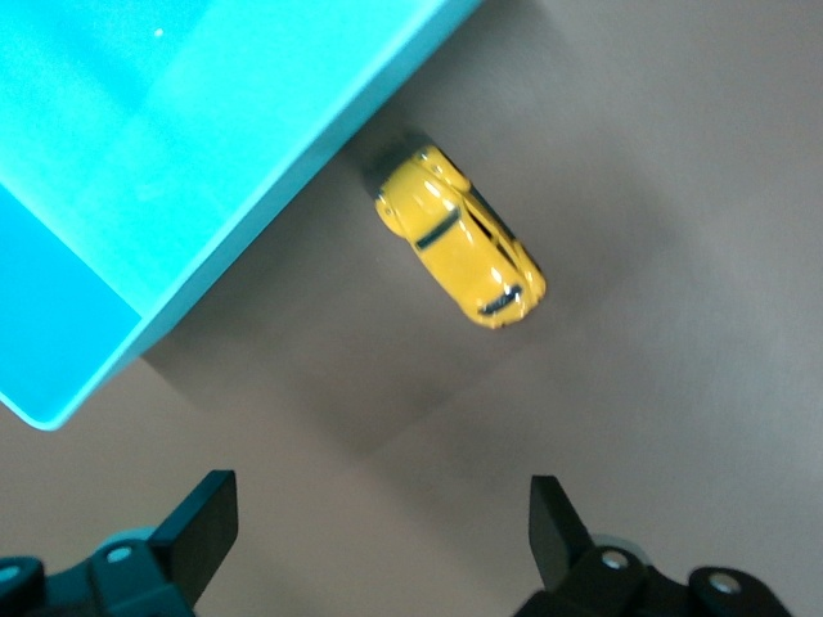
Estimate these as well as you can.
Determine the vertical component, in the gripper camera image, of the turquoise bin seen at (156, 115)'s offset from the gripper's pointing line.
[A] down by 16.6 cm [B] up by 16.6 cm
B
Sideways and up-down adjustment to point the claw at the yellow beetle car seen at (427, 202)?
[A] right by 1.6 cm, down by 11.1 cm [B] right by 1.6 cm, up by 11.1 cm
B
How far does the hand need to go straight ahead to be even with the yellow beetle car?
[A] 3.2 cm [B] 5.8 cm [C] 10.4 cm [D] 1.7 cm
C
Camera-to-turquoise bin range?
[A] 28.6 cm [B] 7.4 cm [C] 11.6 cm [D] 18.2 cm
A
The turquoise bin: left or right of the hand?
[A] right [B] left
B
